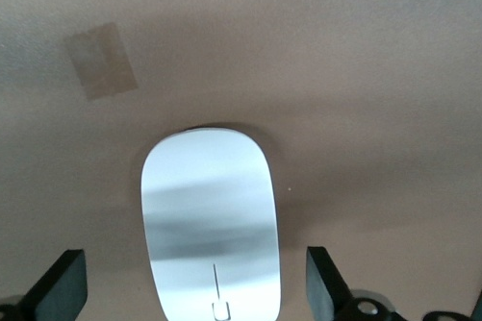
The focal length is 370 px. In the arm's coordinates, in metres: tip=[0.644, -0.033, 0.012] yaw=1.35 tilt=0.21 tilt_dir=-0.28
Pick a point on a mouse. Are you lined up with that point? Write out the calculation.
Mouse: pixel (209, 209)
Going straight down, the gripper lands at: (198, 248)
Gap right in the image ≈ 0.006 m
Gap up in the image ≈ 0.020 m
Image right, in the arm's axes = (cos(yaw), sin(yaw)) = (cos(1.35), sin(1.35)) = (0.219, 0.976)
Image up, in the arm's axes = (-sin(yaw), cos(yaw)) = (-0.976, 0.219)
Move = gap right * image right + gap up * image up = 0.006 * (0.219, 0.976) + 0.020 * (-0.976, 0.219) = (-0.018, 0.010) m
Target = tip + move = (0.644, -0.033) + (-0.018, 0.010) = (0.626, -0.023) m
Distance to move = sqrt((-0.018)^2 + 0.010^2) = 0.021 m
Lined up (within 0.02 m)? 0.021 >= 0.02, so no
